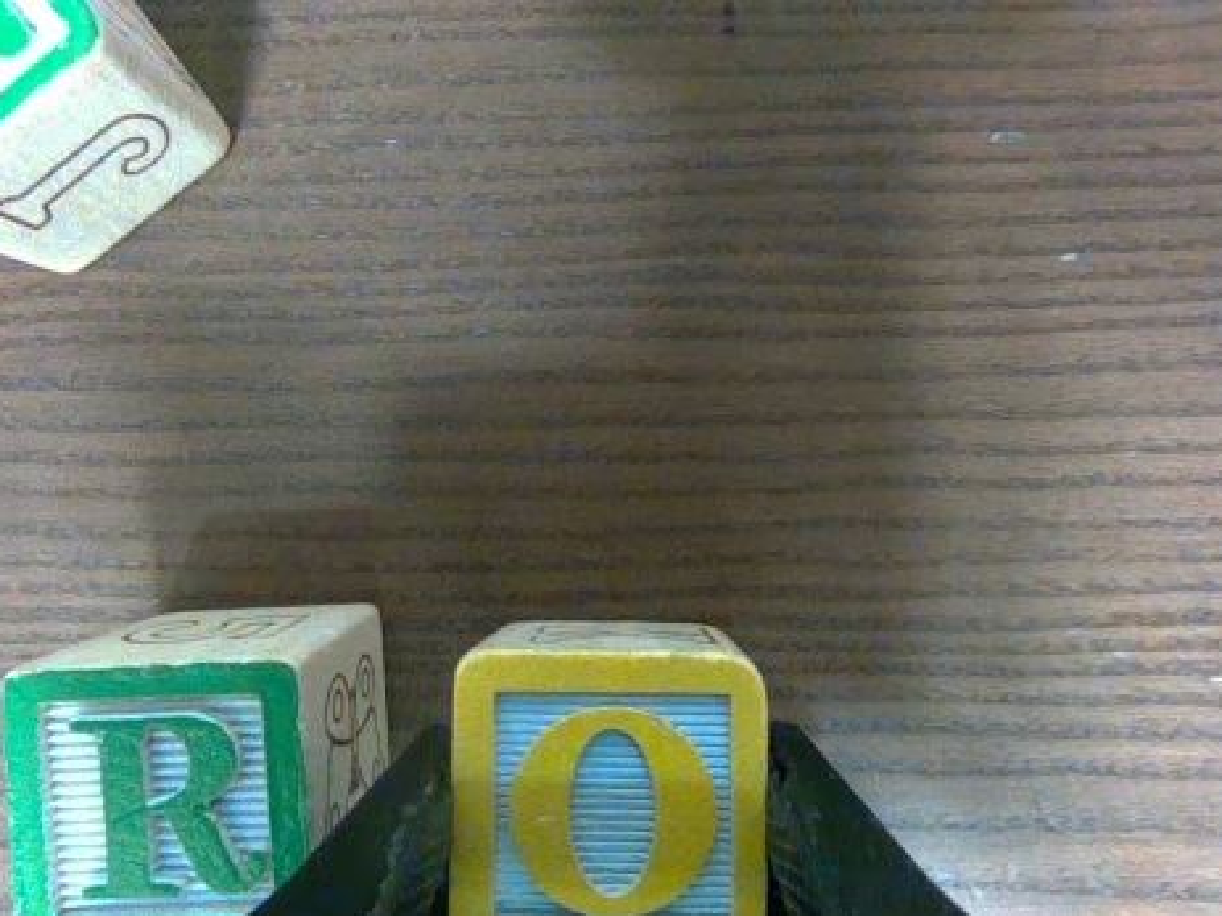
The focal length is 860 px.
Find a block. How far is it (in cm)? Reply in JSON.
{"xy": [605, 711], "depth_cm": 8.0}
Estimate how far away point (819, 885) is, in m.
0.064
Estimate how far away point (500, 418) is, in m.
0.112
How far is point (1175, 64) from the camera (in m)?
0.108
